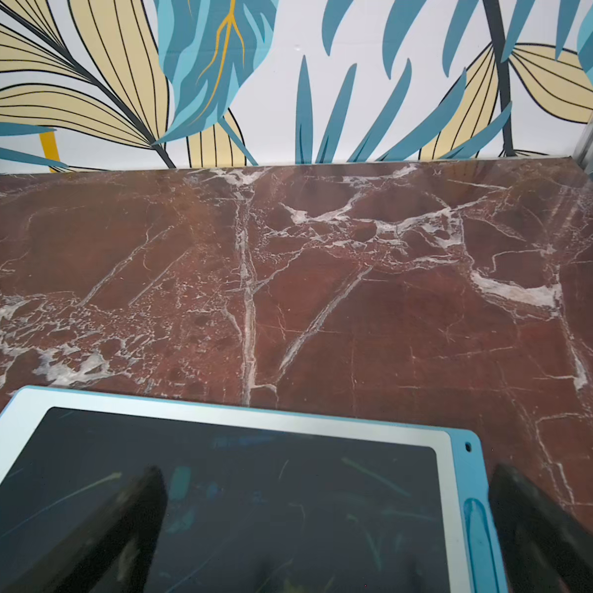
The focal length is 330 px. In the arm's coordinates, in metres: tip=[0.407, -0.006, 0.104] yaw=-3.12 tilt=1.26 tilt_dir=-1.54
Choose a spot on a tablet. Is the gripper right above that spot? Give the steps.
Tablet: pixel (305, 503)
Where the gripper would land: (333, 549)
Offset right in the image ≈ -0.015 m
Offset up in the image ≈ 0.017 m
Image right, in the arm's axes = (cos(yaw), sin(yaw)) = (cos(-3.12), sin(-3.12)) = (-1.000, -0.022)
Image up, in the arm's axes = (-sin(yaw), cos(yaw)) = (0.022, -1.000)
Move = offset right × image right + offset up × image up = -0.015 × (-1.000, -0.022) + 0.017 × (0.022, -1.000) = (0.015, -0.017) m
New position = tip + move = (0.407, -0.006) + (0.015, -0.017) = (0.422, -0.023) m
Distance to move = √(0.015² + (-0.017)²) = 0.023 m
Lined up (within 0.02 m)? 0.023 ≥ 0.02, so no
